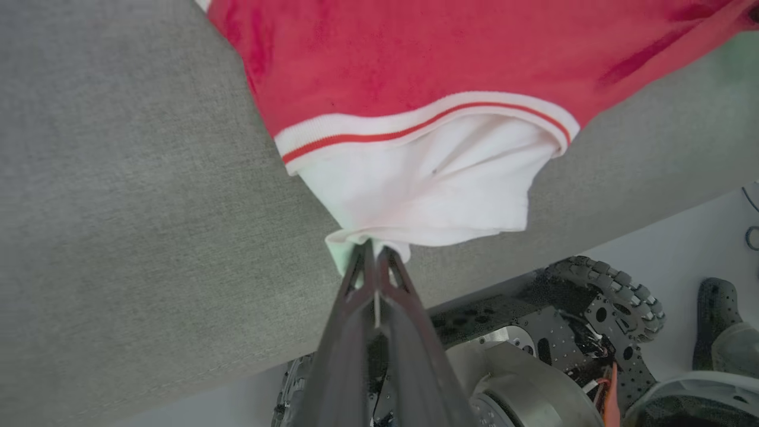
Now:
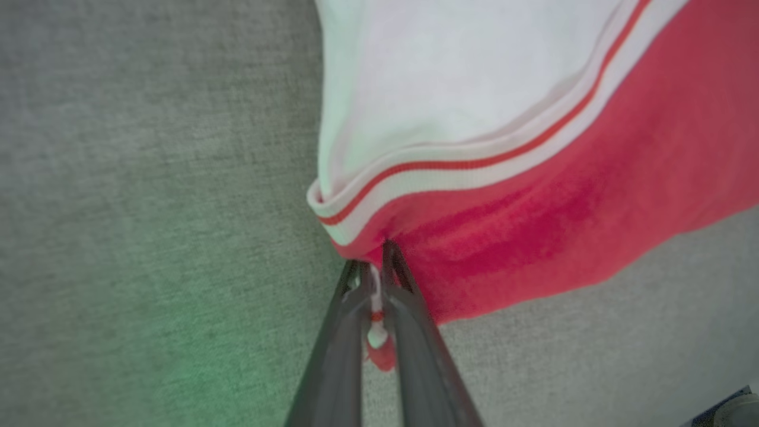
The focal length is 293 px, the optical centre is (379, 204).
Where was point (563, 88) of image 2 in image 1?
out of view
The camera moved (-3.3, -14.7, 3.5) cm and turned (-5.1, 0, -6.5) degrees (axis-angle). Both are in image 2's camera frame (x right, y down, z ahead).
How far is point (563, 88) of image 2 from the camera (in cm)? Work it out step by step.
In image 1: out of view, so can't triangulate
Depth by eye ≈ 9.2 cm
